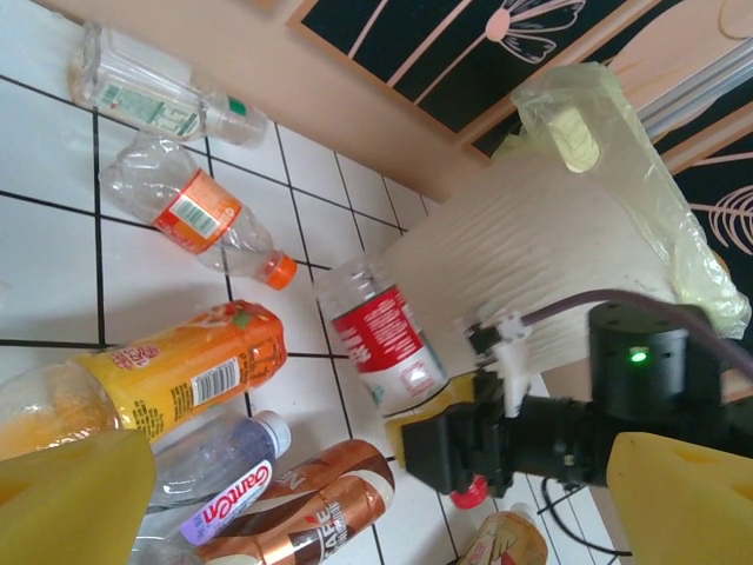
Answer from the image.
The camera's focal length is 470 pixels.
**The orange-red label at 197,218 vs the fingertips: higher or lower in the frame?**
higher

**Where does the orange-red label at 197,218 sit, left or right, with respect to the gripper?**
left

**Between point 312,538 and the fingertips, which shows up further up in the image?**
the fingertips

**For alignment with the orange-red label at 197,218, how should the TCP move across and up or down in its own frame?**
left 13.1 cm; down 3.3 cm

